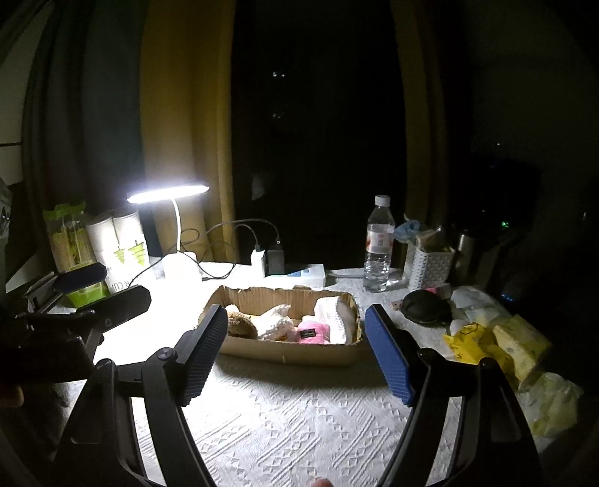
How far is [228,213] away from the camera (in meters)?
0.713

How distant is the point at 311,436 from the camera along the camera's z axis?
0.727 ft

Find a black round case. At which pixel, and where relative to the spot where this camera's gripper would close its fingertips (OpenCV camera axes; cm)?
[425,307], offset (25.3, 8.8, 26.4)

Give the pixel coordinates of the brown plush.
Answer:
[242, 324]

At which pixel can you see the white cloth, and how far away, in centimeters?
(333, 315), 34.7 centimeters

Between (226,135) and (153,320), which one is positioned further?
(226,135)

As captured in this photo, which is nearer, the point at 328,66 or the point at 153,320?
the point at 153,320

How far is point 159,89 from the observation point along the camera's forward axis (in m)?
0.459

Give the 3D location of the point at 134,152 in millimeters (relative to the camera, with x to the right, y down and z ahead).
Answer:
(-506, -287, 545)

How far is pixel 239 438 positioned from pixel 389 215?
485 mm

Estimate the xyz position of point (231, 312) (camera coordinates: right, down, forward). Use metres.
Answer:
(-0.097, 0.100, 0.322)

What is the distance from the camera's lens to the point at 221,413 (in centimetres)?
24.8

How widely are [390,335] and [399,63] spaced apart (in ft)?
3.842

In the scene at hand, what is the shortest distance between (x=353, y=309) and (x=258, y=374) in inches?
7.68

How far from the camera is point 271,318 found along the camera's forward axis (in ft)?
1.222

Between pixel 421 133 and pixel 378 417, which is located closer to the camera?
pixel 378 417

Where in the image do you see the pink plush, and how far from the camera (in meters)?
(313, 332), 0.353 meters

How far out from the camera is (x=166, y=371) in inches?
2.84

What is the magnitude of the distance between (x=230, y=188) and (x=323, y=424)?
2.181 ft

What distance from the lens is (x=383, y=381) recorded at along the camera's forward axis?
0.295 m

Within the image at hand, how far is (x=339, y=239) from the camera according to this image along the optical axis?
912 millimetres
